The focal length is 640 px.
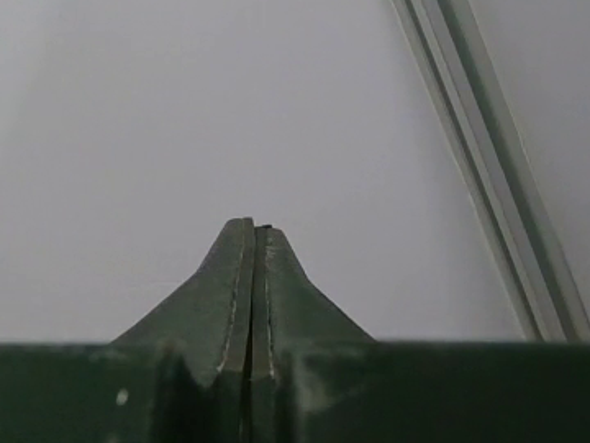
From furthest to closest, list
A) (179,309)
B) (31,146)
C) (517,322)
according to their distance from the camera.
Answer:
(517,322), (31,146), (179,309)

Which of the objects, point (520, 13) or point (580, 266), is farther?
point (580, 266)

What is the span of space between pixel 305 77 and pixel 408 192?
3.98 inches

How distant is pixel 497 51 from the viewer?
0.38m

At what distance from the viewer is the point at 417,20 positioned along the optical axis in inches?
15.97

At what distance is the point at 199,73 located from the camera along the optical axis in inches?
14.71

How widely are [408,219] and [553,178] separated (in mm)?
91

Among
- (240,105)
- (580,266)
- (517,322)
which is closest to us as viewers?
(240,105)

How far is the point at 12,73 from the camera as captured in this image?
342 mm

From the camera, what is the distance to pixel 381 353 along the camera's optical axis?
0.04 meters

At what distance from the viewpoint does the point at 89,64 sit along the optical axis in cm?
35.4

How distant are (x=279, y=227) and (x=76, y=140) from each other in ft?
0.43

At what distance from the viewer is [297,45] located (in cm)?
39.1

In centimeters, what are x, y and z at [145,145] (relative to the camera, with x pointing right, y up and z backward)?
(-8.7, 4.5, -36.8)

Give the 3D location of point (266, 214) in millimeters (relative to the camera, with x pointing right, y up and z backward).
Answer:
(-18, 5, -394)

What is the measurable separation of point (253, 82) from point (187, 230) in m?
0.10

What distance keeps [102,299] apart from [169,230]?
0.06m

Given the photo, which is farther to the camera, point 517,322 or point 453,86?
point 517,322

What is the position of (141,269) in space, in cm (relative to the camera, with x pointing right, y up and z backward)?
(-9.0, -2.8, -37.4)

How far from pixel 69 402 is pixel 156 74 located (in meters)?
0.35

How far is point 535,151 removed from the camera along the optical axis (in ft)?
1.30

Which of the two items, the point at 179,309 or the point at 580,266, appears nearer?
the point at 179,309

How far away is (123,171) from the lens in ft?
1.20
